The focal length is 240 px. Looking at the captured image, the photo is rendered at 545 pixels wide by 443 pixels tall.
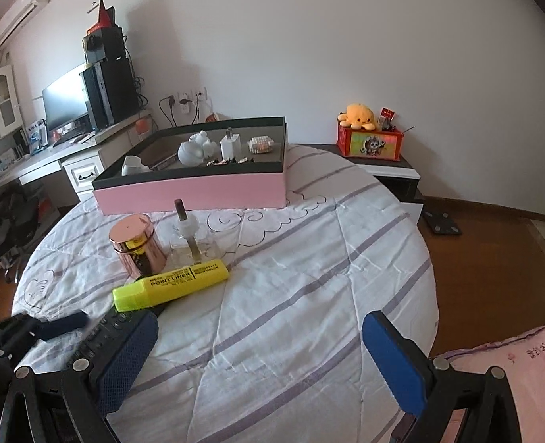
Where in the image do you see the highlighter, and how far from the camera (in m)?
[172,285], 0.181 m

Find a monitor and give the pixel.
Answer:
(65,99)

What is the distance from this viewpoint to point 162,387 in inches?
4.94

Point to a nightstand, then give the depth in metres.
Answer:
(386,166), 1.117 metres

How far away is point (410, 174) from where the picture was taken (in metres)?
1.05

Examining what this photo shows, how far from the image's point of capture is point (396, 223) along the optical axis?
25.5 centimetres

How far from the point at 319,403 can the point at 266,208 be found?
219 mm

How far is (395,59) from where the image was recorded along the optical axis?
3.331 feet

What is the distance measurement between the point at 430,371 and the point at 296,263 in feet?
0.54

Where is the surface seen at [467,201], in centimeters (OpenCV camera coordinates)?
(152.1, -20.0, 146.3)

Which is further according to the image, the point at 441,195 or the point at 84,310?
the point at 441,195

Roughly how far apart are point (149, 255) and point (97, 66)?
48.73 inches

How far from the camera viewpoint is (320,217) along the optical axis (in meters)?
0.27

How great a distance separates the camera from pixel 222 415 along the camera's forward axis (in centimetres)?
11.2

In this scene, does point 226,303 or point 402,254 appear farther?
point 402,254

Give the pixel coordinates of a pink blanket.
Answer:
(521, 388)

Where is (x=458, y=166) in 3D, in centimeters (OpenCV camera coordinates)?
(130.2, -41.9, 132.1)

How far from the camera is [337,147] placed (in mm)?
1321

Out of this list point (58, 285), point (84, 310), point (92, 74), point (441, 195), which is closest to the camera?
point (84, 310)

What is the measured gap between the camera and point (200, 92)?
1212mm

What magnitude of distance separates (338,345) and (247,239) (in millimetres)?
139
